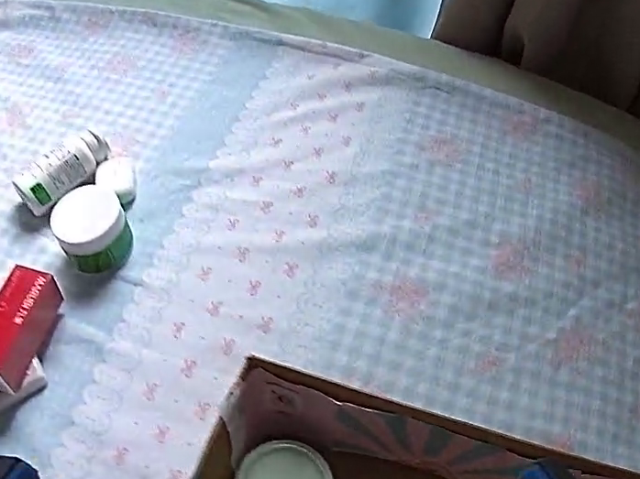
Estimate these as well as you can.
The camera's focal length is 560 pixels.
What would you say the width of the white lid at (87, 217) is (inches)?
About 2.7 inches

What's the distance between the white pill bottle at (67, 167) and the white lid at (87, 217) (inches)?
About 3.6 inches

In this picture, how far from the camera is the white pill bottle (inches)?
About 21.4 inches

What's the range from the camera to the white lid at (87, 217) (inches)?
About 19.5 inches

